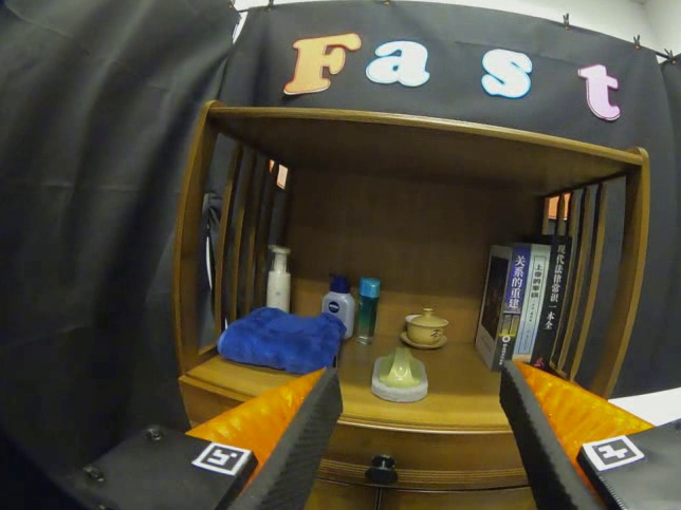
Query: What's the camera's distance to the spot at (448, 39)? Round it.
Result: 44 inches
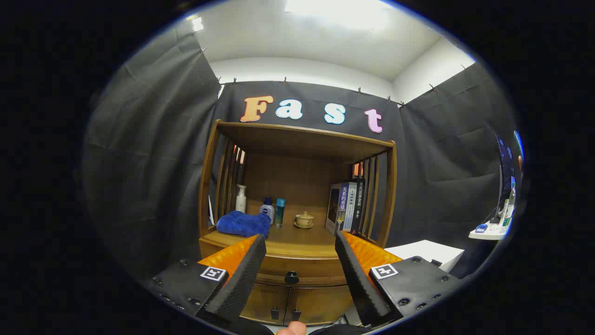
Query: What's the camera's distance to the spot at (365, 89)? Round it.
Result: 69 inches
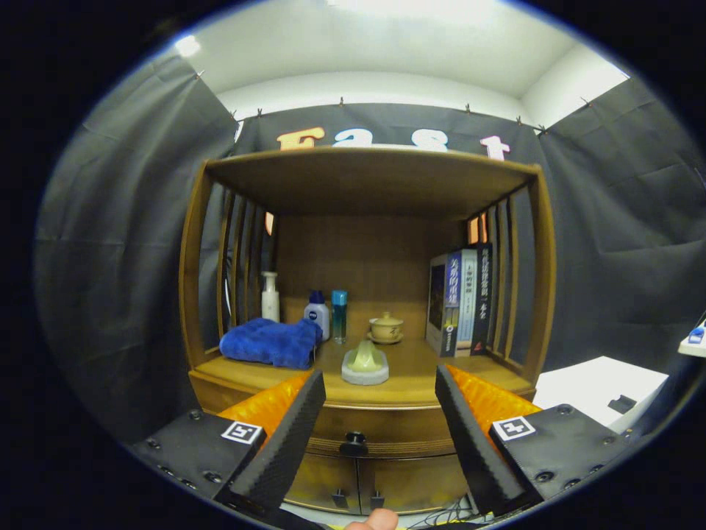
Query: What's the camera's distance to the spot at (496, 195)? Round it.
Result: 15 inches
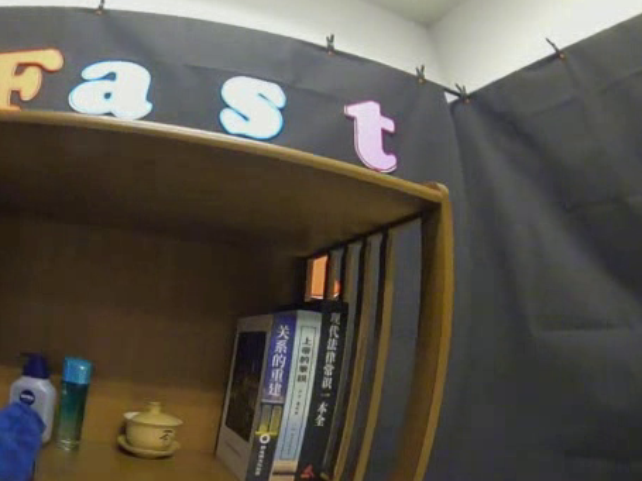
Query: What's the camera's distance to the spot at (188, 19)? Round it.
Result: 59 inches
